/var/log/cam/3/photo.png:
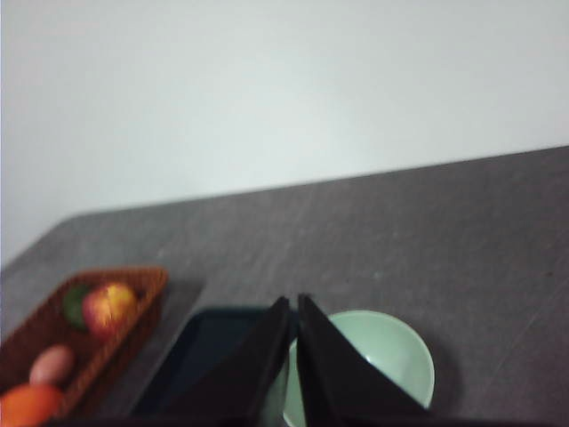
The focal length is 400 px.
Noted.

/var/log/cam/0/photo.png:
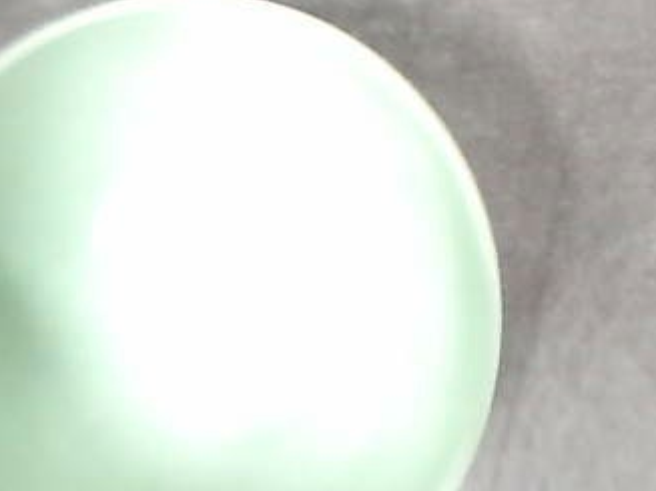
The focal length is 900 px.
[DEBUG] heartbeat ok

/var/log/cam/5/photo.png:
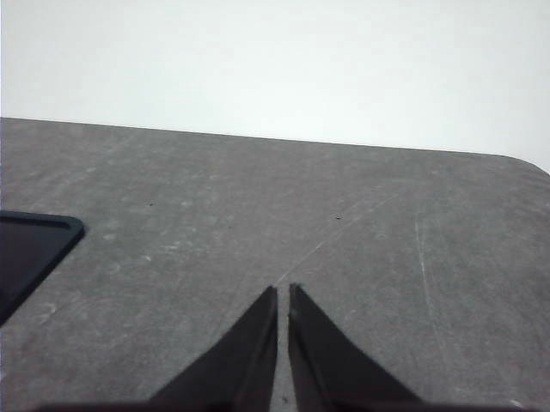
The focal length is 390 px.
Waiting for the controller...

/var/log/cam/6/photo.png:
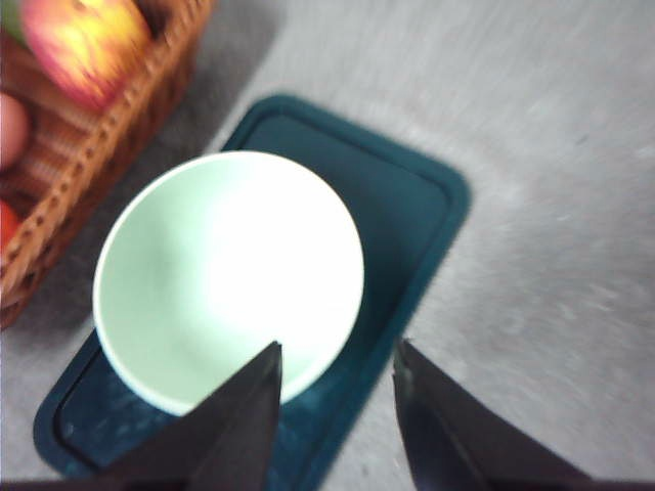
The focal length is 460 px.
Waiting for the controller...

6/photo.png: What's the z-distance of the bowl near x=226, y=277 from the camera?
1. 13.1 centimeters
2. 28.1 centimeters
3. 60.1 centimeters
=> 2
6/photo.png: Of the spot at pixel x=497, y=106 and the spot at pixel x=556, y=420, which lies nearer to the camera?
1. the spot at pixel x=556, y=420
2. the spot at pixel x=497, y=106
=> 1
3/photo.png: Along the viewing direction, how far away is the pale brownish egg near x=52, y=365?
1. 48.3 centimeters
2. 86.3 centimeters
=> 1
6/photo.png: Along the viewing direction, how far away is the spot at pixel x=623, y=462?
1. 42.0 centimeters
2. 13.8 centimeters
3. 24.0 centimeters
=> 3
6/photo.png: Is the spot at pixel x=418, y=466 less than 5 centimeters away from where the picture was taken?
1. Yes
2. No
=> 2
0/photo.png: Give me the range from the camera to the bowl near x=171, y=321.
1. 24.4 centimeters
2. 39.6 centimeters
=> 1
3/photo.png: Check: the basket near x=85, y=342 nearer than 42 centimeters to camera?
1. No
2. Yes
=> 1
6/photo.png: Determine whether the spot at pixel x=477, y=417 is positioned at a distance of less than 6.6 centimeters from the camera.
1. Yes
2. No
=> 2
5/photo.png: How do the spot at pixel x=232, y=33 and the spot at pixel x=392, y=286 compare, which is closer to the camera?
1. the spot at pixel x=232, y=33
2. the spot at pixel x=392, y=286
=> 2
